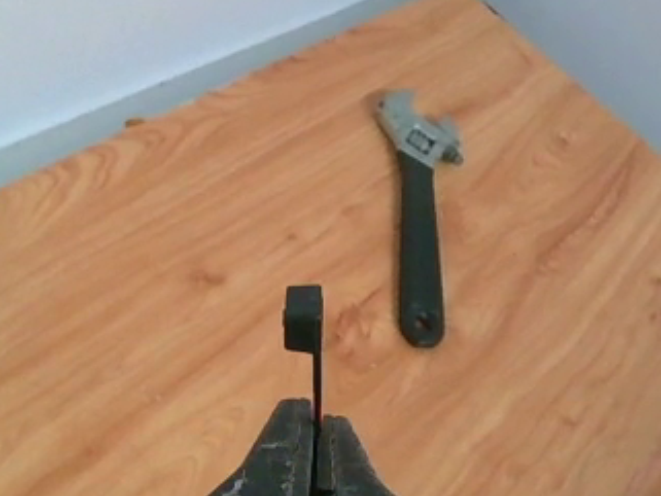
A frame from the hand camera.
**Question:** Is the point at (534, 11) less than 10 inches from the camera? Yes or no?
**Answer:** no

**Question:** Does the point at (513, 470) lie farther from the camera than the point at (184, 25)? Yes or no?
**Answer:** no

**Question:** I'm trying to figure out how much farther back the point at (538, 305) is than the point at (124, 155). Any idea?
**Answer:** 2.4 inches

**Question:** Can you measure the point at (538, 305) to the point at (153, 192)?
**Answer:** 8.7 inches

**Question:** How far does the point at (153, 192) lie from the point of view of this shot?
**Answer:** 15.3 inches

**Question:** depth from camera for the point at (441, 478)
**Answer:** 13.8 inches

